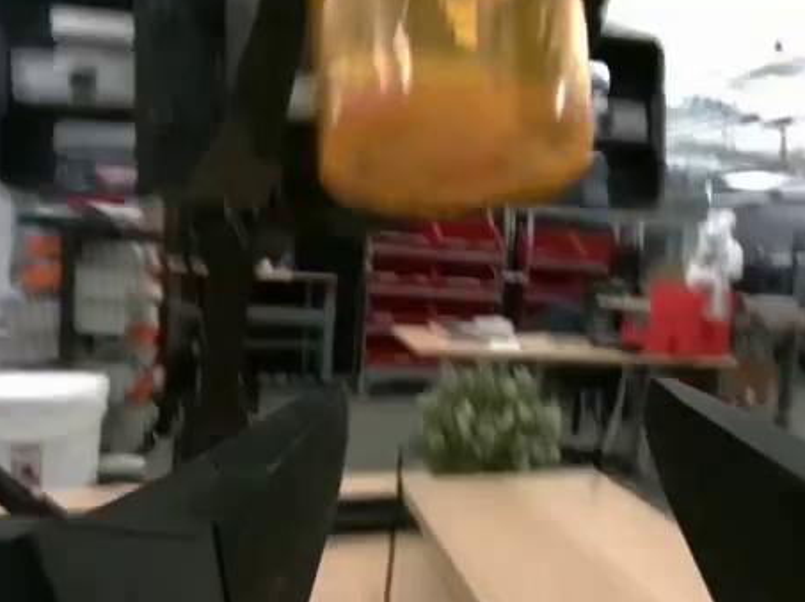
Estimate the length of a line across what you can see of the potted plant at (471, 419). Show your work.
Physical size ≈ 15.7 cm
Opposite edges: (422, 419), (560, 419)
Size in the image = 560 - 422 = 138 px
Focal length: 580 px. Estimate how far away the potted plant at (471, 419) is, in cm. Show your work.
Distance from the camera = focal length · physical size / size in the image = 580 · 15.7 / 138 = 66.0 cm
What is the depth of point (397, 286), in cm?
445.0
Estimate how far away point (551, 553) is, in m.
0.393
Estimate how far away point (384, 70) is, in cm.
7.0
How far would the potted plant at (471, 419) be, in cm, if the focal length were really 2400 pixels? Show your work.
Distance from the camera = focal length · physical size / size in the image = 2400 · 15.7 / 138 = 273.0 cm
